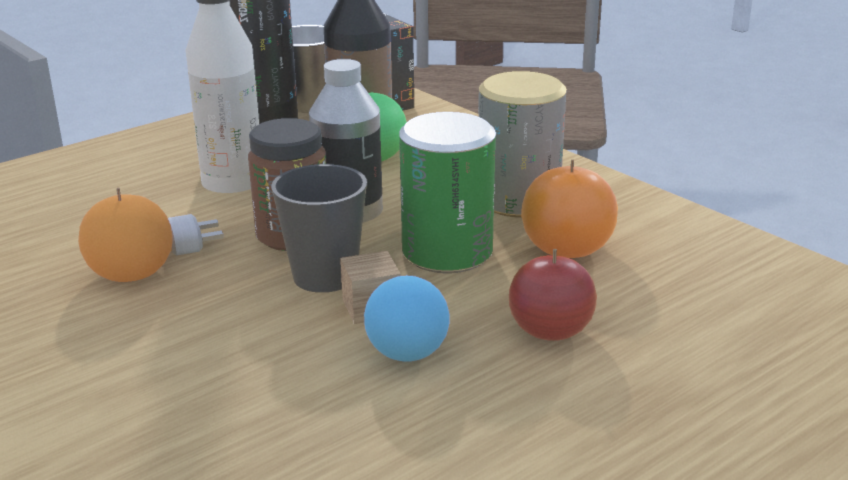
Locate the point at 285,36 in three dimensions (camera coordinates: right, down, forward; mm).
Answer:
(-136, -199, 1035)

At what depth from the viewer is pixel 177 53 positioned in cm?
402.8

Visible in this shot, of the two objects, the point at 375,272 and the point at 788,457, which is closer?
the point at 788,457

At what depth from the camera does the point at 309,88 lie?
1128mm

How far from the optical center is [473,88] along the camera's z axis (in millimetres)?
2312

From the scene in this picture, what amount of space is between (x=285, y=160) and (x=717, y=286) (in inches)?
13.72

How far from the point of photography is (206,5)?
2.967ft

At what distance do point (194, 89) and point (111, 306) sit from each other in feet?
0.756

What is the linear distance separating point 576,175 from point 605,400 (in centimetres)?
20.9

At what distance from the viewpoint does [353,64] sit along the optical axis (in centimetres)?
87.5

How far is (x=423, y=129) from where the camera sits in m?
0.809

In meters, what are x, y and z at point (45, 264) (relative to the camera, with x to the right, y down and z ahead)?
(-0.306, 0.020, 0.854)

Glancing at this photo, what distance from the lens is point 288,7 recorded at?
1.032 metres

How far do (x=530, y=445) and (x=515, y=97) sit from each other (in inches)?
12.95

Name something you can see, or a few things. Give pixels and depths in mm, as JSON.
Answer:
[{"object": "ball", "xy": [406, 318], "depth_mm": 692}, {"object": "can", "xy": [522, 132], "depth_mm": 877}]

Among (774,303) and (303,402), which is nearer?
(303,402)

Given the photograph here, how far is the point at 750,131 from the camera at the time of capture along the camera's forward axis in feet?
10.760
